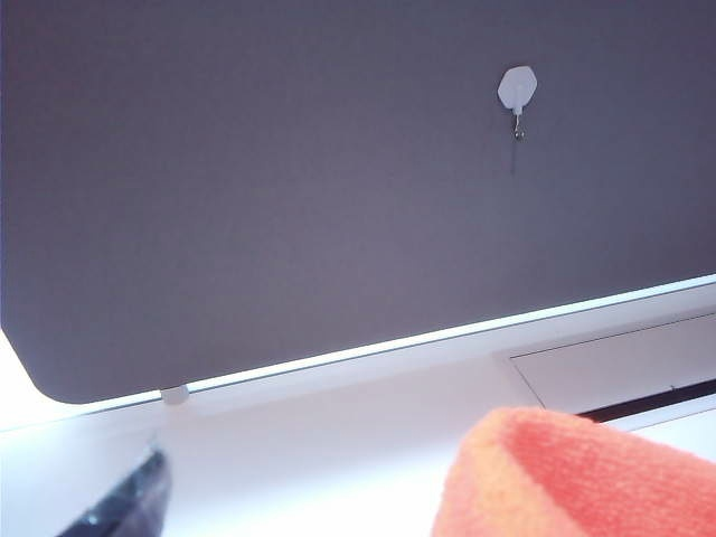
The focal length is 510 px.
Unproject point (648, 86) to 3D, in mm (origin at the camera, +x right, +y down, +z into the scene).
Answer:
(227, -148, 412)

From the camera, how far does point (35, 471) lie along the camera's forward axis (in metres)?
0.416

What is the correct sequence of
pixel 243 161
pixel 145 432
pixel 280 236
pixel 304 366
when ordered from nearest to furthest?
pixel 243 161 → pixel 280 236 → pixel 145 432 → pixel 304 366

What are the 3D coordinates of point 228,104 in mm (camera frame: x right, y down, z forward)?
(-93, -110, 340)

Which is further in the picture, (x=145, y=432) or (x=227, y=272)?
(x=145, y=432)

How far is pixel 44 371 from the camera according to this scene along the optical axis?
414 millimetres

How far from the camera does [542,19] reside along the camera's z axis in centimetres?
36.3

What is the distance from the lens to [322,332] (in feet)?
1.530

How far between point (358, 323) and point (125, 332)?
196 mm

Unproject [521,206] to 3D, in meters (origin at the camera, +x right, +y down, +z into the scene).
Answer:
(0.135, -0.056, 0.445)

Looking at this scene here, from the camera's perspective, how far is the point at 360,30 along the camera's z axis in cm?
33.6

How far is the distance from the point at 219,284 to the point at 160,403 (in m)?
0.146

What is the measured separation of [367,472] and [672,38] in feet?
1.358

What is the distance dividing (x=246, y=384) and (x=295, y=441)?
8.9cm

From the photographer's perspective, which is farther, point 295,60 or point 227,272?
point 227,272

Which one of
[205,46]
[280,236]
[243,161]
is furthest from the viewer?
[280,236]

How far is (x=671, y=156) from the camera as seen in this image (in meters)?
0.456

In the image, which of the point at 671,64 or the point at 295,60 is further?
the point at 671,64

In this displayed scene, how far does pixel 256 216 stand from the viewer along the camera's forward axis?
0.389 m

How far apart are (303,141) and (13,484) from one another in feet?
1.173

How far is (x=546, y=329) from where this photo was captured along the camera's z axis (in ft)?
1.736

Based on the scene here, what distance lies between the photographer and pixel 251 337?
0.448 meters

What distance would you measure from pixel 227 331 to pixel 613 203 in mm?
367
